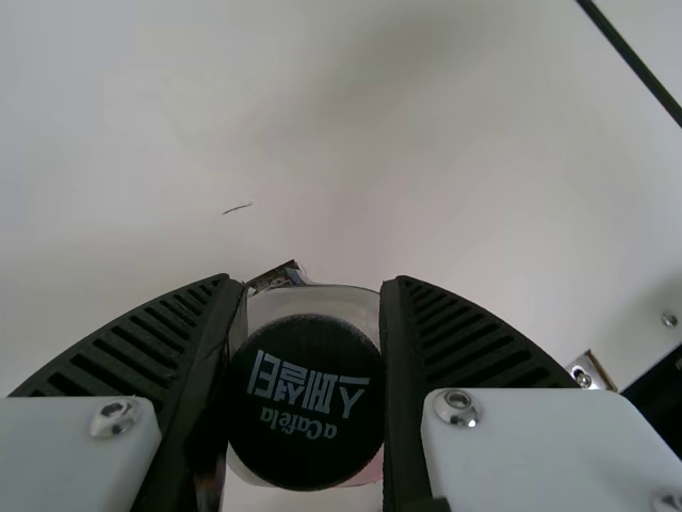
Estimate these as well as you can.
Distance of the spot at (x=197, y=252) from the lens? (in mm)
Somewhere near 314 millimeters.

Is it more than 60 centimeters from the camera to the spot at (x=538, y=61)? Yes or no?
No

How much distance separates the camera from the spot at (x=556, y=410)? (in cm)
Close to 6.7 centimeters.

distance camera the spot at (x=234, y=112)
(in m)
0.346 meters from the camera.

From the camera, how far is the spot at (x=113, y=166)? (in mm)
Somewhere near 322 millimeters.

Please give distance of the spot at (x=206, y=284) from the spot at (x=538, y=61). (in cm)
Best guess: 41.0 centimeters.

